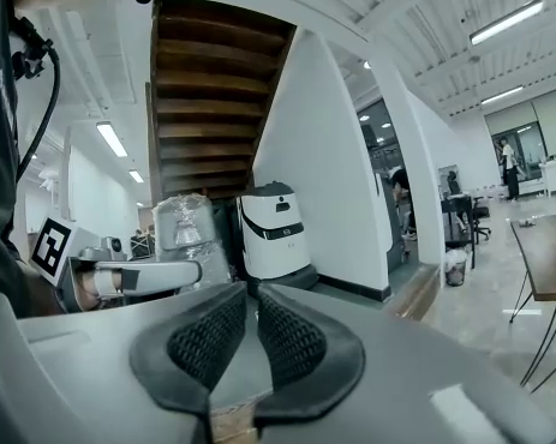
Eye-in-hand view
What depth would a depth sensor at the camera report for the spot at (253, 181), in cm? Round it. 271 cm
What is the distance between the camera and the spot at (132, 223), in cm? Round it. 441 cm
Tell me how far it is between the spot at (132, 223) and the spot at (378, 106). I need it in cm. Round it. 1035 cm
